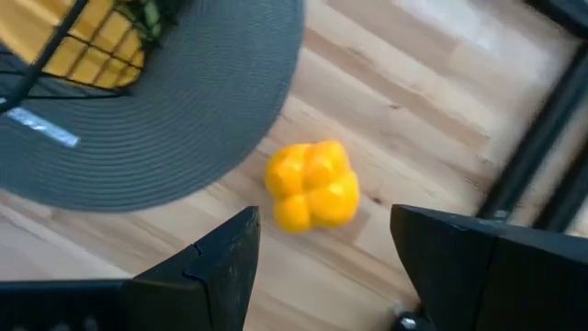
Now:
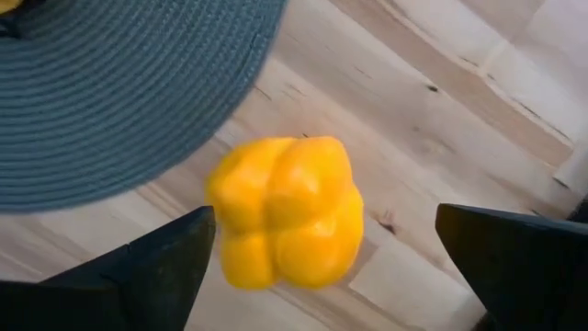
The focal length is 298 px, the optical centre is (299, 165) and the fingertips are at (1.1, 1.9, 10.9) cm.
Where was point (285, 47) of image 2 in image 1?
[298, 89]
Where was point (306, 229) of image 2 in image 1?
[327, 188]
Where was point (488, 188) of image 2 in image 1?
[438, 168]
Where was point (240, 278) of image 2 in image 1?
[291, 222]
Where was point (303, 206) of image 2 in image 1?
[324, 176]
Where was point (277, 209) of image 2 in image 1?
[309, 178]
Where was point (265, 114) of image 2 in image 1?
[289, 132]
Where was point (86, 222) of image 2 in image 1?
[172, 215]
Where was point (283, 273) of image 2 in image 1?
[316, 216]
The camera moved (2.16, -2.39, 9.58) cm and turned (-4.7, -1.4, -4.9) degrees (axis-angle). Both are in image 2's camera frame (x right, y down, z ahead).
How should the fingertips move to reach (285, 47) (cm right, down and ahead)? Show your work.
Match in image 1: (298, 89)
Lens distortion: small
Without the rotation = (298, 89) rotated by (4.7, 1.4, 4.9) degrees = (313, 63)
Disparity in x = 313 − 285 = 28 px
Pixels from centre = 313 − 299 = 14 px
Depth = (focal length × move right − pixels from centre × move ahead) / disparity = (298 × 2.16 − 14 × 9.58) / 28 = (643.68 − 134.12) / 28 = 509.56 / 28 = 18.2 cm
Right of the camera = (x − centre x) × depth / focal length = (285 − 299) × 18.2 / 298 = -0.9 cm
Down from the camera = (y − centre y) × depth / focal length = (47 − 165) × 18.2 / 298 = -7.2 cm
From the fingertips = (right, down, depth) − fingertips = (-0.9, -7.2, 18.2) − (1.1, 1.9, 10.9) = (-2.0, -9.1, 7.3) cm
Would the fingertips close on that exact spot? no
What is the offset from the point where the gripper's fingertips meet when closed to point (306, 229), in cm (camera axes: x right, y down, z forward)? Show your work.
Match in image 1: (327, 188)
Lens distortion: small
Without the rotation = (327, 188) rotated by (4.7, 1.4, 4.9) degrees = (333, 166)
Disparity in y = 166 − 229 = -63 px
Pixels from centre = 166 − 165 = 1 px
Depth = (focal length × move down − pixels from centre × move ahead) / disparity = (298 × (-2.39) − 1 × 9.58) / (-63) = (-712.22 − 9.58) / (-63) = -721.8 / (-63) = 11.5 cm
Right of the camera = (x − centre x) × depth / focal length = (306 − 299) × 11.5 / 298 = 0.3 cm
Down from the camera = (y − centre y) × depth / focal length = (229 − 165) × 11.5 / 298 = 2.5 cm
From the fingertips = (right, down, depth) − fingertips = (0.3, 2.5, 11.5) − (1.1, 1.9, 10.9) = (-0.8, 0.6, 0.6) cm
Would the fingertips close on that exact spot? yes
